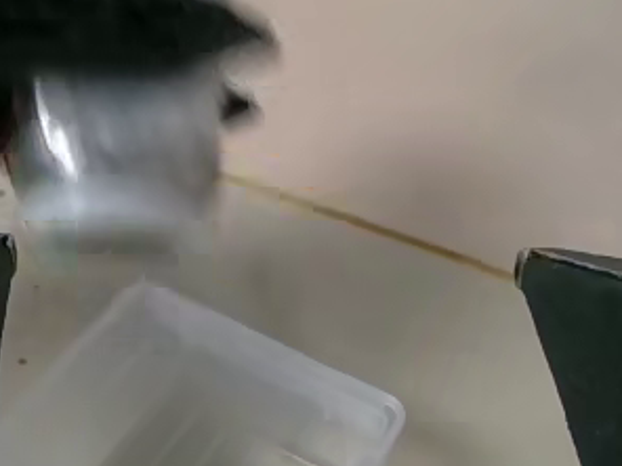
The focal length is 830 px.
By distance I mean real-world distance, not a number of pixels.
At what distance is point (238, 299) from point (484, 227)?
0.10 metres

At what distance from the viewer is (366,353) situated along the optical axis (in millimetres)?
284

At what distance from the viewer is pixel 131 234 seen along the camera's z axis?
19.1 cm

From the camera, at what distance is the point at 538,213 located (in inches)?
12.77

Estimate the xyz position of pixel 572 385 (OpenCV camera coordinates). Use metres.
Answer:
(0.029, 0.017, 0.097)

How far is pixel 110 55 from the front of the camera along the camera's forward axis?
181mm

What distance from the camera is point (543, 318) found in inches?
4.08

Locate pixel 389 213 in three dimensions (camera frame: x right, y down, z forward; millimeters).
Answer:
(30, -8, 332)

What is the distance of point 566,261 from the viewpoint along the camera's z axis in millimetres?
97

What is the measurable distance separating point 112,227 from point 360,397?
11.7cm

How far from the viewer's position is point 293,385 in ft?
0.92

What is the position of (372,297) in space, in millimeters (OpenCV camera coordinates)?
(21, 22, 302)

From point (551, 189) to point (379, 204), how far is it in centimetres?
6.5

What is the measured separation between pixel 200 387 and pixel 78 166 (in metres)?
0.12

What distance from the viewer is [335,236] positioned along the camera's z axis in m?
0.33

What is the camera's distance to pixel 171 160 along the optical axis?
0.632 ft
